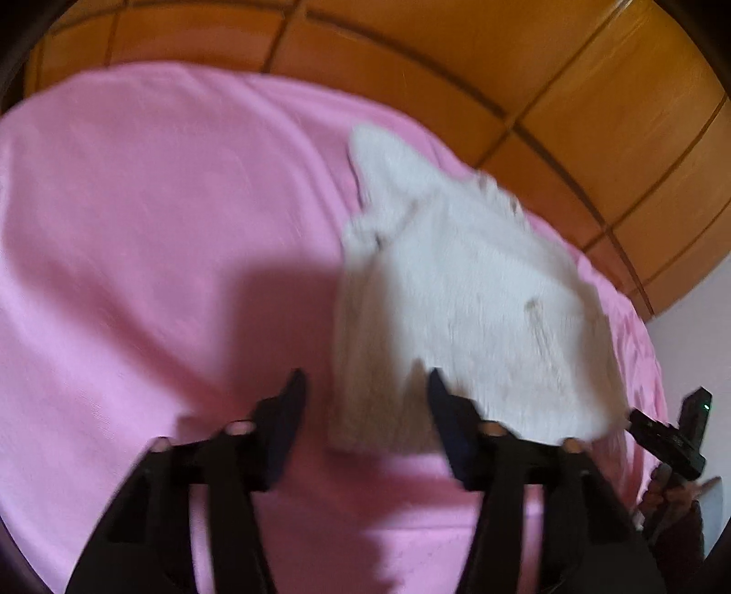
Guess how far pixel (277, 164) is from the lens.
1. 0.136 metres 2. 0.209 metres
2

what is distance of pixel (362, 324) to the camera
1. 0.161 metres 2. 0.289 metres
1

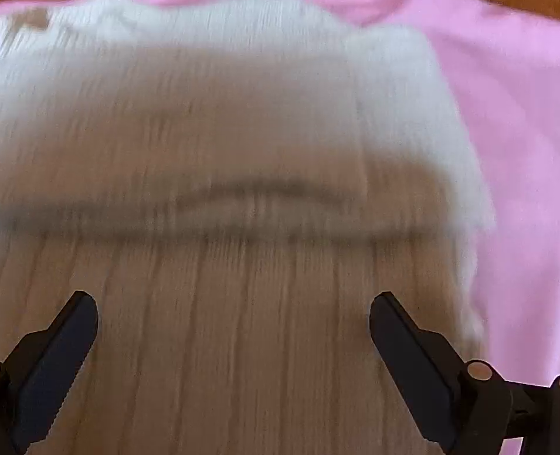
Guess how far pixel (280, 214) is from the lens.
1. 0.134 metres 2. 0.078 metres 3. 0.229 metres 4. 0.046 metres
1

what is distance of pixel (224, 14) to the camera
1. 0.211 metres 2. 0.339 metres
1

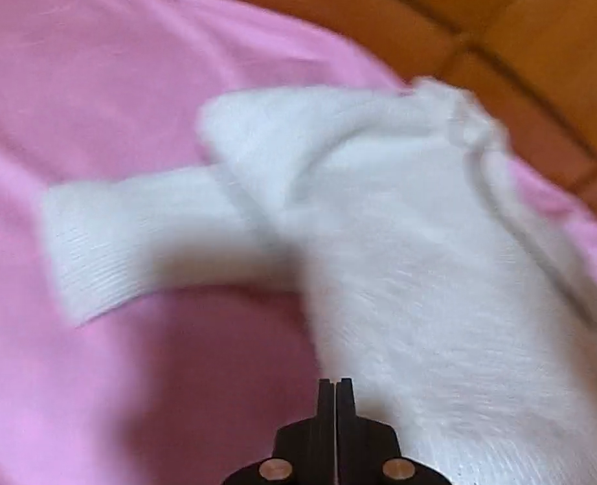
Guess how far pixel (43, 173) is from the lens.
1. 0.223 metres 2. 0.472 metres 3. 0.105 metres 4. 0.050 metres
1

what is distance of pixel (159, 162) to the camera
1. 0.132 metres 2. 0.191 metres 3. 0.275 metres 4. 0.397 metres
3

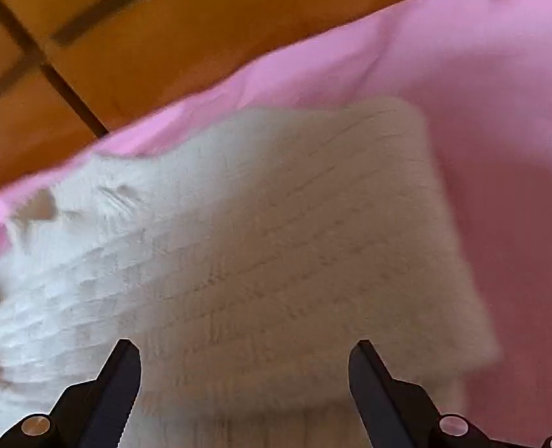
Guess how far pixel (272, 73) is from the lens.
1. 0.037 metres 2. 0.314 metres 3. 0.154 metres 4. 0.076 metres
2

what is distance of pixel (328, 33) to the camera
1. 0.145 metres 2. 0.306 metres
2

